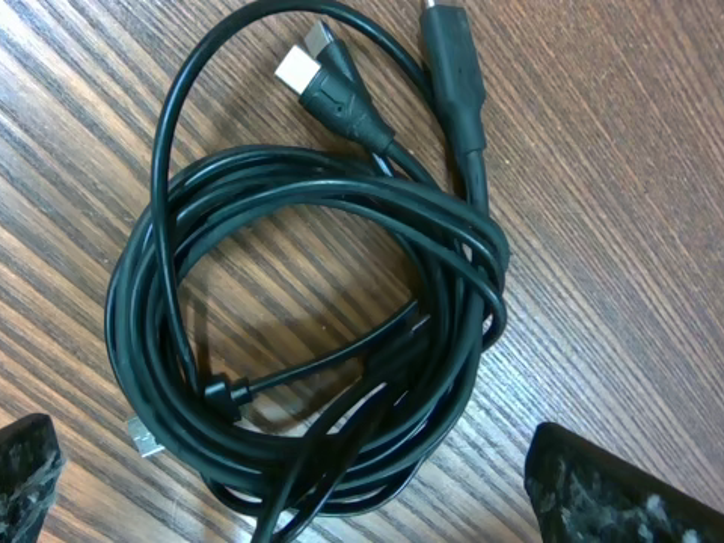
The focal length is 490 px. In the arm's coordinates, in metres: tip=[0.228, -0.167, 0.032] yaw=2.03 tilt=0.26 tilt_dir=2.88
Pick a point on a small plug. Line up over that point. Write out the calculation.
Small plug: at (335, 100)
Where the gripper would land: (266, 351)
Error right in the picture ≈ 0.015 m
Error up in the picture ≈ 0.067 m
Picture right, in the arm's axes = (cos(yaw), sin(yaw)) = (cos(2.03), sin(2.03)) = (-0.443, 0.896)
Picture up, in the arm's axes = (-sin(yaw), cos(yaw)) = (-0.896, -0.443)
Move = error right · picture right + error up · picture up = 0.015 · (-0.443, 0.896) + 0.067 · (-0.896, -0.443) = (-0.067, -0.016) m
Target = tip + move = (0.228, -0.167) + (-0.067, -0.016) = (0.161, -0.183) m
Length of the move = √((-0.067)² + (-0.016)²) = 0.069 m
Lined up already (within 0.02 m)? 0.069 ≥ 0.02, so no
